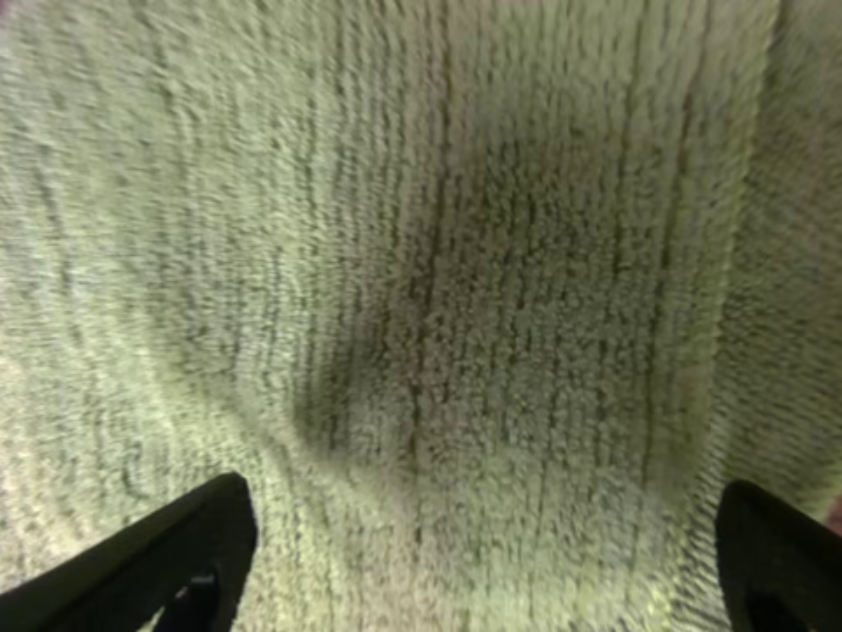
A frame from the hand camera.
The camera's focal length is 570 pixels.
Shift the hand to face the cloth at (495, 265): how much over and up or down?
0.003 meters right and 0.036 meters up, roughly.

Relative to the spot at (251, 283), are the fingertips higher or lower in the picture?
The fingertips are lower in the picture.

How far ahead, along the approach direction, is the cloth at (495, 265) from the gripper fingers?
It's 0.026 meters.

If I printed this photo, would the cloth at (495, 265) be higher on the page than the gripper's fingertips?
Yes.

